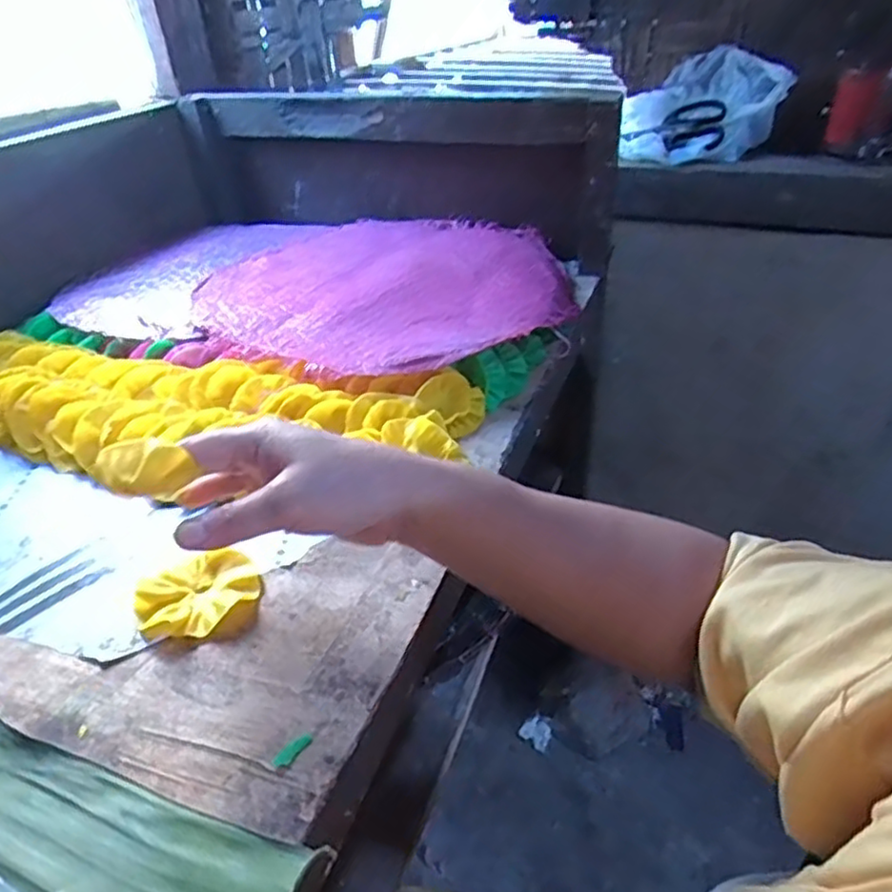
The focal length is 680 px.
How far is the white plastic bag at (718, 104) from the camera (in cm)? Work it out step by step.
Opposite edges: (625, 99), (785, 98)
Physical size ≈ 17.9 cm
Size in pixels = sqrt((785 - 625)^2 + (99 - 98)^2) = 160 px
Depth = focal length * physical size / size in pixels = 680 * 17.9 / 160 = 76.1 cm
